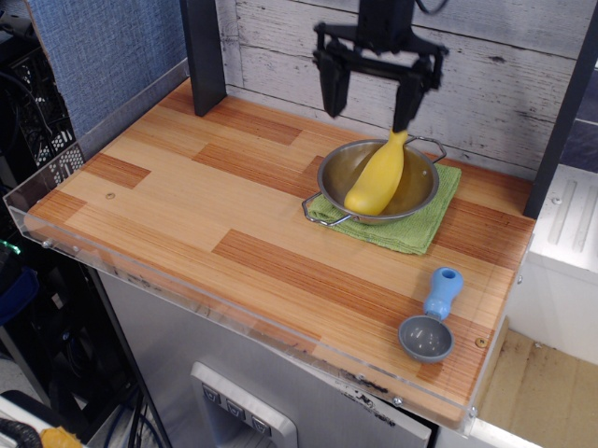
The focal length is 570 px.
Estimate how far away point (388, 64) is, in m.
0.421
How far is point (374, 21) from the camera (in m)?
0.395
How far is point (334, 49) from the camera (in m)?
0.429
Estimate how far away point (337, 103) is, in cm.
45.3
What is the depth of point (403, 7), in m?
0.397
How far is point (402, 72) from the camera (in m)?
0.415
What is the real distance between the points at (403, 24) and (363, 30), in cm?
3.1
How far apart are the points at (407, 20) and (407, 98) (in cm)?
5.8
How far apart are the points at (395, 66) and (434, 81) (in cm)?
3.1
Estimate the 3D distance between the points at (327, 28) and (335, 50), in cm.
1.8
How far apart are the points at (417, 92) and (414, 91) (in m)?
0.003
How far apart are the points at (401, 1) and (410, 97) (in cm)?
6.6
